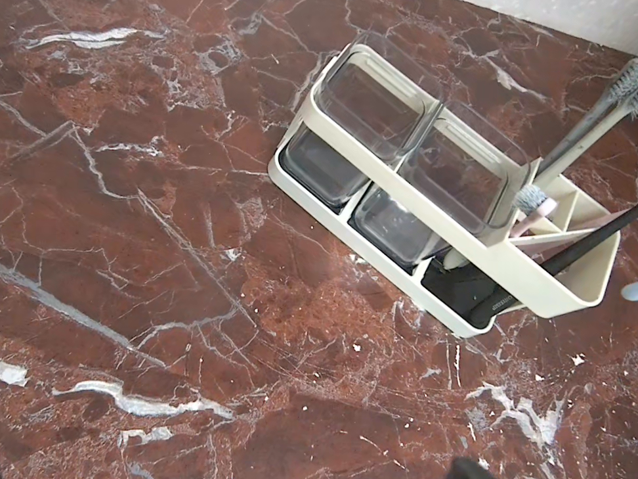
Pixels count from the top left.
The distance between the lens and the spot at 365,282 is 0.399 meters.
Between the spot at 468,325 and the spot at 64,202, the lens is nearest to the spot at 64,202.
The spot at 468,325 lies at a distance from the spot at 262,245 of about 0.182 meters.
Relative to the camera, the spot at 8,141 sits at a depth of 0.305 meters.
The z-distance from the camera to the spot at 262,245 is 0.369 meters.
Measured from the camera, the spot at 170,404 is 0.299 meters away.
